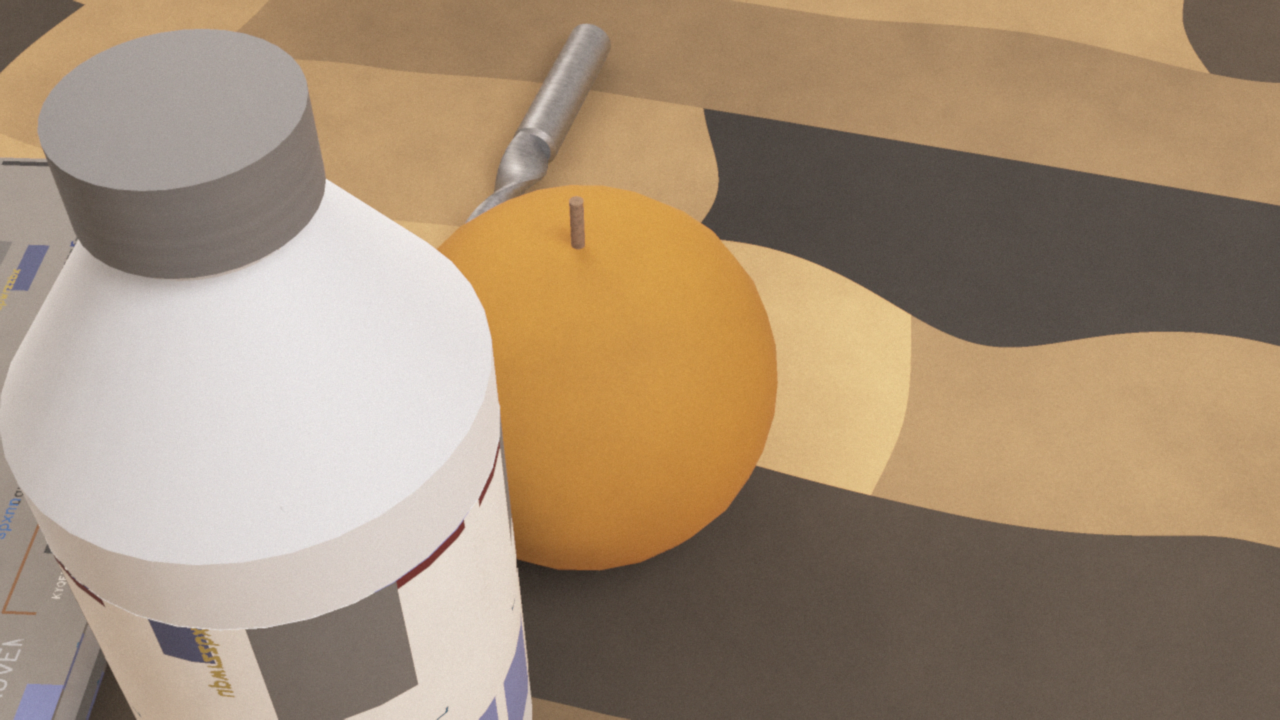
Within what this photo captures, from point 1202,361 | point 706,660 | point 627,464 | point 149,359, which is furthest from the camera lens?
point 1202,361

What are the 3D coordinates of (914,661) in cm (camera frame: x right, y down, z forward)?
(5.3, 5.8, 27.9)

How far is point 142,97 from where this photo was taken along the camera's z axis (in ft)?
0.545

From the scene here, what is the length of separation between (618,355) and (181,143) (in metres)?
0.102

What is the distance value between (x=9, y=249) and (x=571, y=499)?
16.7 centimetres

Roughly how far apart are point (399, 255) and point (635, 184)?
191mm

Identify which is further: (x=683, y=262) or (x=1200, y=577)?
(x=1200, y=577)

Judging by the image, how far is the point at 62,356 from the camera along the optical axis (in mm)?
177

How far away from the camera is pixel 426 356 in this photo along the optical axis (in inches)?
7.31

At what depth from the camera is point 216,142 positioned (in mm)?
160

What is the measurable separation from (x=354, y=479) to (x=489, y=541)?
36mm

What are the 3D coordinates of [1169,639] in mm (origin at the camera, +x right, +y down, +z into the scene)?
(103, 54, 283)

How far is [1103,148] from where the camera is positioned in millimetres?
386

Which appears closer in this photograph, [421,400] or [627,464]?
[421,400]

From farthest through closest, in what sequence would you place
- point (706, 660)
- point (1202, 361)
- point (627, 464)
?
1. point (1202, 361)
2. point (706, 660)
3. point (627, 464)

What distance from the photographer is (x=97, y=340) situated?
172 millimetres

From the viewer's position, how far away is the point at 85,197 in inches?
6.23

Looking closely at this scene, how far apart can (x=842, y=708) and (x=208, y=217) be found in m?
0.163

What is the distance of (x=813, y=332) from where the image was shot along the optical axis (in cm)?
33.9

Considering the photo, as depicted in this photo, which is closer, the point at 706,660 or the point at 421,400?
the point at 421,400

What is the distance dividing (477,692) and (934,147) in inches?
8.64

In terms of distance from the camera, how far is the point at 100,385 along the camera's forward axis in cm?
17.3

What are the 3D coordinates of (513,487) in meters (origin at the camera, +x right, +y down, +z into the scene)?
(-0.022, 0.022, 0.253)
